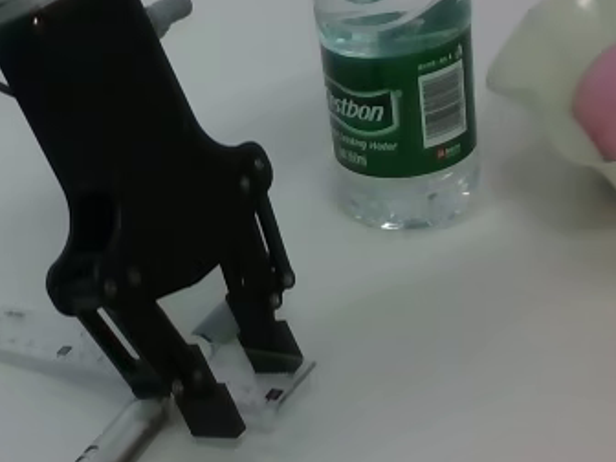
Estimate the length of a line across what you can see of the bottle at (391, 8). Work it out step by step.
Real size ≈ 5.8 cm
Opposite edges: (315, 12), (470, 4)
Apparent size = √((470 - 315)² + (12 - 4)²) = 155 px
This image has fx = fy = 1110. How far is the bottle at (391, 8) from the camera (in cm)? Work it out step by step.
Depth = focal length × real size / apparent size = 1110 × 5.8 / 155 = 41.5 cm
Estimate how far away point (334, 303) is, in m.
0.435
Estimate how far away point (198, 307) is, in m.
0.451
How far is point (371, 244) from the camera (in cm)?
46.3
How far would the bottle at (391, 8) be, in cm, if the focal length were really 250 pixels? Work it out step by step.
Depth = focal length × real size / apparent size = 250 × 5.8 / 155 = 9.4 cm
